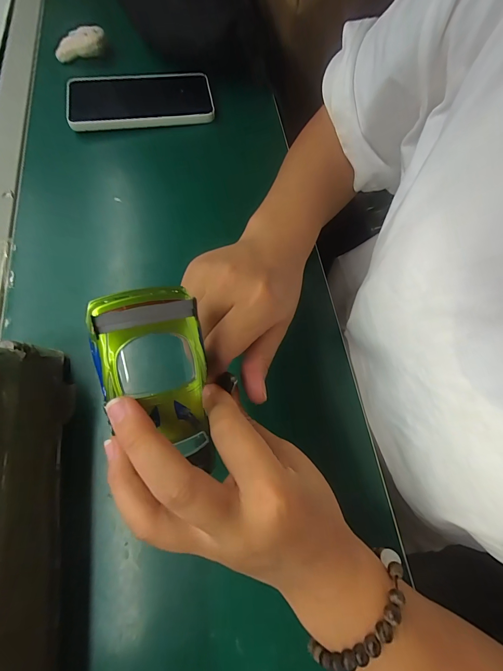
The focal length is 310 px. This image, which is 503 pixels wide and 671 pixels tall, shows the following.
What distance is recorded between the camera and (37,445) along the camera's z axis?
8.74 inches

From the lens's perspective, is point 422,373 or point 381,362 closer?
point 422,373

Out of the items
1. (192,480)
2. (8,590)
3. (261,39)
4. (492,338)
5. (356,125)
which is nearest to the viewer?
(192,480)

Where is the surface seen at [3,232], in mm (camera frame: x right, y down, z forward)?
(-249, -103, 315)

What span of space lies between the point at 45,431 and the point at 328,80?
352 mm

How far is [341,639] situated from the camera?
164 millimetres

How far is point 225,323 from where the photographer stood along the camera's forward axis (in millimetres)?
177

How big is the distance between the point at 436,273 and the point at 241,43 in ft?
1.18

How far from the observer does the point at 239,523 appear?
0.447 feet

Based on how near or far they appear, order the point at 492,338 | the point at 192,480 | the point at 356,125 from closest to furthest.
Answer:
the point at 192,480, the point at 492,338, the point at 356,125

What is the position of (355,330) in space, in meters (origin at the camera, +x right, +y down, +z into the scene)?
(0.084, -0.004, 0.252)

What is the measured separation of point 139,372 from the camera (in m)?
0.16

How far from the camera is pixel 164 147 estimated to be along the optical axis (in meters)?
0.41

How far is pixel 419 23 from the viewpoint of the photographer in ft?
0.61

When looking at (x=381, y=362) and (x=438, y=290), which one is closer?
(x=438, y=290)

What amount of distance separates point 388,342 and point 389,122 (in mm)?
164

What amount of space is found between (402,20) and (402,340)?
0.649 feet

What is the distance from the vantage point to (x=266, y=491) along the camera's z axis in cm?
13.8

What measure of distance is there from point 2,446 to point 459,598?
1.632 feet

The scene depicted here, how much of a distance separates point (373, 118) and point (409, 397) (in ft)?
0.66

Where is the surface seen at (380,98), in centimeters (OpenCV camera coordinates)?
(8.9, -16.4, 21.8)

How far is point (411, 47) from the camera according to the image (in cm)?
19.2
